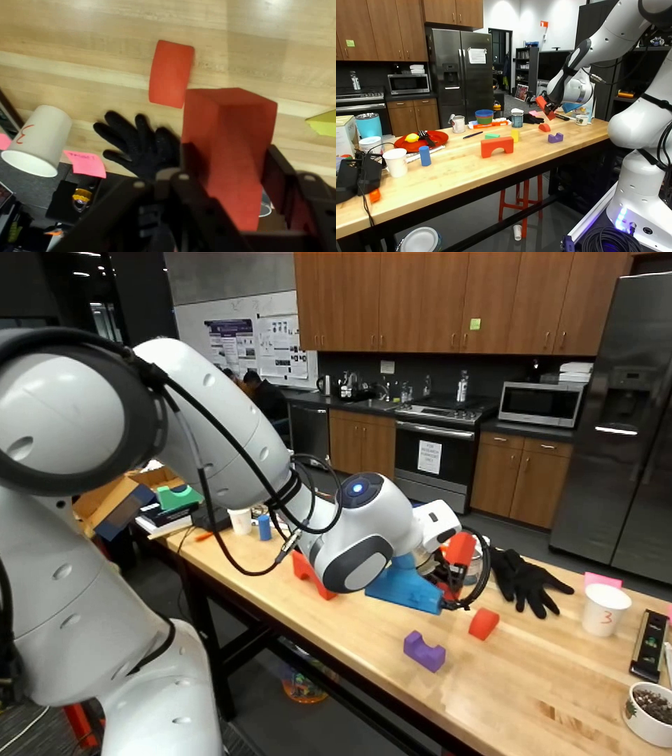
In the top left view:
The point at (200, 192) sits 111mm from the camera.
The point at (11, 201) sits 4309mm from the camera.
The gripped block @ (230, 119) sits 141mm from the camera.
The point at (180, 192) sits 112mm from the camera.
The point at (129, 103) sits 395mm from the camera.
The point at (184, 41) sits 285mm from the camera.
